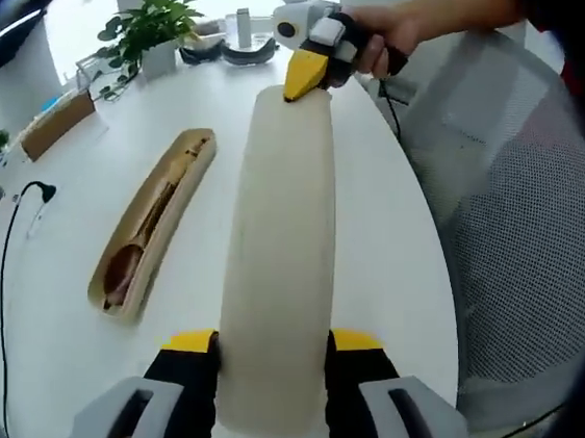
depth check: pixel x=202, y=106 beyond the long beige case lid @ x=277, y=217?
Yes

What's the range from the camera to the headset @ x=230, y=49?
From the lens, the headset @ x=230, y=49 is about 480 millimeters away.

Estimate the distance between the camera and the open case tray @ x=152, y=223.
As far as I can tell, the open case tray @ x=152, y=223 is 176 millimeters from the camera.

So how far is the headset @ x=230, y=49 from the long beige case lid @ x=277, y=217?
A straight line from the headset @ x=230, y=49 to the long beige case lid @ x=277, y=217 would be 644 millimeters long.

